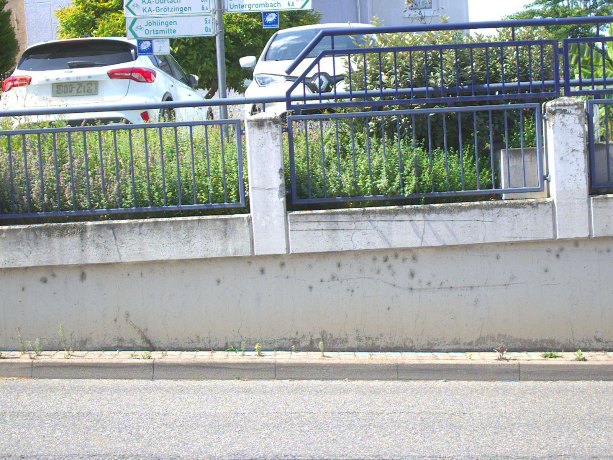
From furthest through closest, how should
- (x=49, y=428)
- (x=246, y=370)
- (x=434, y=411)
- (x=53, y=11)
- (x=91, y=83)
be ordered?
1. (x=53, y=11)
2. (x=91, y=83)
3. (x=246, y=370)
4. (x=434, y=411)
5. (x=49, y=428)

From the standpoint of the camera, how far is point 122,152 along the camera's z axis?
39.1 feet

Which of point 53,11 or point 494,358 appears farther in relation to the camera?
point 53,11

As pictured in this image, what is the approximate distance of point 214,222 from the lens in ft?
36.3

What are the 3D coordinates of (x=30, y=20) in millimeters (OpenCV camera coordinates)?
(-6663, -5014, 31644)

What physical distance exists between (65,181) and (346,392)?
124 inches

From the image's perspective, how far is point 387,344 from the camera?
11219mm

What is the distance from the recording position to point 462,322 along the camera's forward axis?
11194 millimetres

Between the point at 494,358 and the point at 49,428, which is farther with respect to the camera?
the point at 494,358

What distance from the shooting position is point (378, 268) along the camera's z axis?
11.2m

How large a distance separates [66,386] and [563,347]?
164 inches

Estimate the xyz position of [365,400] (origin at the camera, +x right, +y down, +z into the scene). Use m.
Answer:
(0.44, 1.26, 9.78)

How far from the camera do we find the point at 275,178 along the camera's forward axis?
434 inches

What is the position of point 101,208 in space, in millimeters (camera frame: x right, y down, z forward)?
(-1792, -189, 11465)

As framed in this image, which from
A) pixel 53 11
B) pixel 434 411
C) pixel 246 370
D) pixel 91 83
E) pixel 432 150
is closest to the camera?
pixel 434 411

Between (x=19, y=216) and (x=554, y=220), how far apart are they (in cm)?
457

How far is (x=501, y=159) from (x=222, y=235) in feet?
8.27

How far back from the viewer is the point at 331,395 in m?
10.2

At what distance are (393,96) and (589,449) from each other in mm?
4272

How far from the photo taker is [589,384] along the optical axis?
35.3ft

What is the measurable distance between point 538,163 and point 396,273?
156 centimetres

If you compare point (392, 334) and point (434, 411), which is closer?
point (434, 411)

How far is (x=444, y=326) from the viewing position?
36.7 feet
